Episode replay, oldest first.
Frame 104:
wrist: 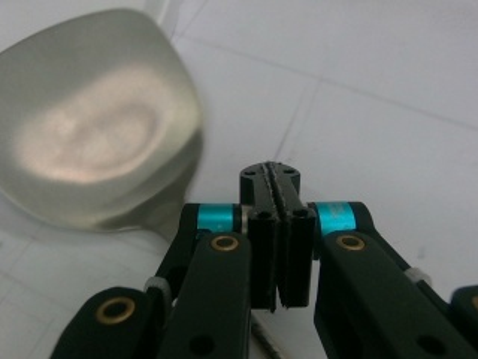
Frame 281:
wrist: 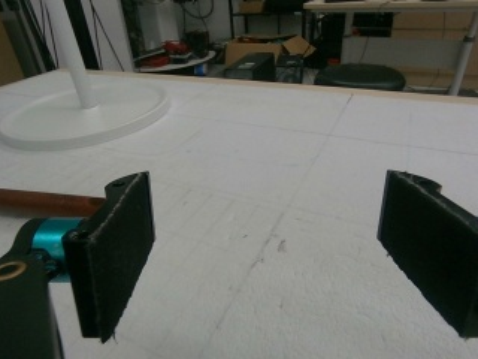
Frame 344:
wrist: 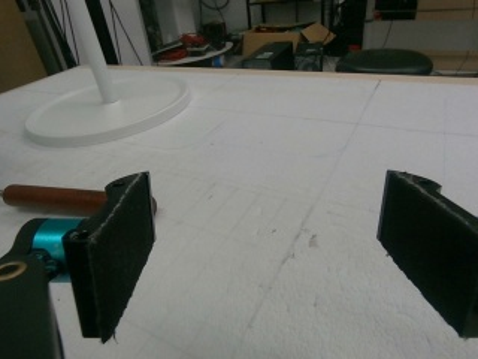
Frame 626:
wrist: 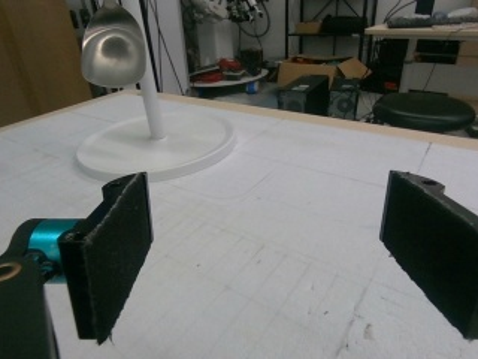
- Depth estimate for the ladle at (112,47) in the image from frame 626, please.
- Around 328 millimeters
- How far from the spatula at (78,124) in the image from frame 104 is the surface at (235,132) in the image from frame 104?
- Around 63 millimeters
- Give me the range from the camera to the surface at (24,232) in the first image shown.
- Around 116 millimeters
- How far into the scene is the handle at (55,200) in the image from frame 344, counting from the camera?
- Around 233 millimeters
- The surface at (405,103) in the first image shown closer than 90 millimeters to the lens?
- No
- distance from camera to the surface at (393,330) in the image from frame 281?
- Around 152 millimeters
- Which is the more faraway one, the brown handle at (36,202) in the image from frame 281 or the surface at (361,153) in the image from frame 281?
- The surface at (361,153) in the image from frame 281
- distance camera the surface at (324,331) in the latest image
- Around 187 millimeters
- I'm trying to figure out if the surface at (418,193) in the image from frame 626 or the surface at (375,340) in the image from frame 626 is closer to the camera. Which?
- The surface at (418,193) in the image from frame 626
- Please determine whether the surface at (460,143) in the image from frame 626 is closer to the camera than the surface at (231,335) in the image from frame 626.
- No
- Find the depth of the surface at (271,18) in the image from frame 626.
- Around 3365 millimeters
